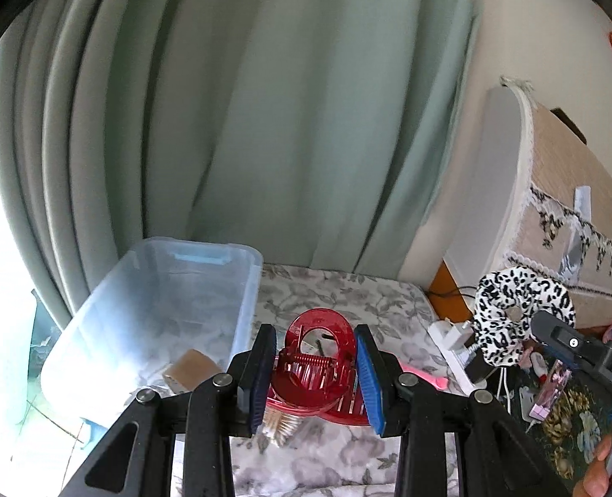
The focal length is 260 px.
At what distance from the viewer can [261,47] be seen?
34.9 cm

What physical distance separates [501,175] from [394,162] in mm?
226

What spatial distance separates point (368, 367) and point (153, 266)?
39.5 centimetres

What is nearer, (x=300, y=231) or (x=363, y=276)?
(x=300, y=231)

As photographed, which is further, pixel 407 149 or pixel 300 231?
pixel 300 231

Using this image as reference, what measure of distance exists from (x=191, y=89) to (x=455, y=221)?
633 mm

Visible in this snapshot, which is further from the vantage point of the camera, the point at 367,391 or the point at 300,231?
the point at 300,231

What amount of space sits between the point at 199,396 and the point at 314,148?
477 mm

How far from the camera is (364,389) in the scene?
0.083 meters

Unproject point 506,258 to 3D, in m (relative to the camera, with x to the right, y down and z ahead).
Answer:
(0.391, 0.013, 0.393)

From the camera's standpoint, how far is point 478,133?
45.4 cm

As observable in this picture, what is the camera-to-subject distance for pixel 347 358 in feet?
0.347

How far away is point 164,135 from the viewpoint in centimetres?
40.2

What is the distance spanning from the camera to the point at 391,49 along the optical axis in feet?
1.150

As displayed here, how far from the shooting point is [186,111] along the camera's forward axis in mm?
396

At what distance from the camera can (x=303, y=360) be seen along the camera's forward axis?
0.106 meters

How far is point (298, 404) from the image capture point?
9.3 centimetres

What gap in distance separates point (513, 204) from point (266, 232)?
517mm

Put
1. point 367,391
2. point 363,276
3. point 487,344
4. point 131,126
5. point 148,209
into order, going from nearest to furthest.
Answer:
point 367,391 < point 487,344 < point 131,126 < point 148,209 < point 363,276

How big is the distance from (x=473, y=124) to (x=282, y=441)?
0.702 m

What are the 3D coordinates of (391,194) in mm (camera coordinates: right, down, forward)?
(180, -116, 516)

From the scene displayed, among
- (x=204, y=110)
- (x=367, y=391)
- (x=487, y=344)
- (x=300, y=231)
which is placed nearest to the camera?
(x=367, y=391)

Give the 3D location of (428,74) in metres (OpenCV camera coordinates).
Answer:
(0.231, -0.340, 0.374)
